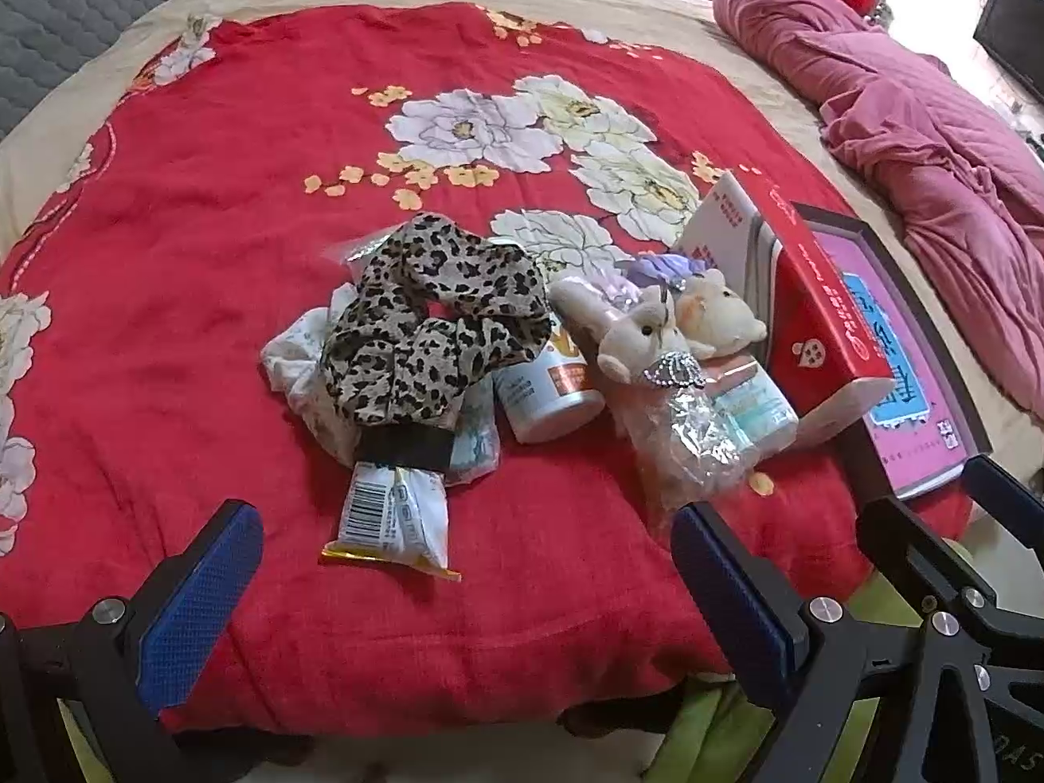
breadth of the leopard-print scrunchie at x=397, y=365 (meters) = 0.100
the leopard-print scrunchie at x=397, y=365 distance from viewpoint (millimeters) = 187
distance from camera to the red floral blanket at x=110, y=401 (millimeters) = 219
